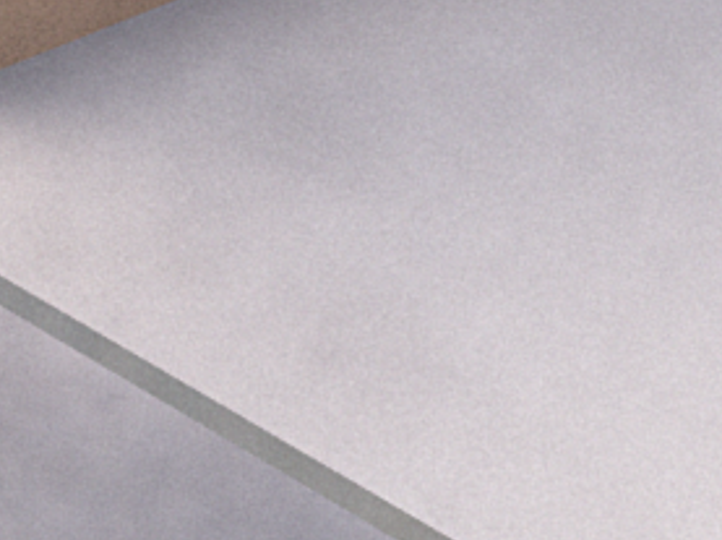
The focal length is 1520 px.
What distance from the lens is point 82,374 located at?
0.552 metres

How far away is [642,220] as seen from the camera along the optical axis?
24.1cm

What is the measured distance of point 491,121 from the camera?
0.821 ft

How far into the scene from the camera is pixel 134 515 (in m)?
0.522
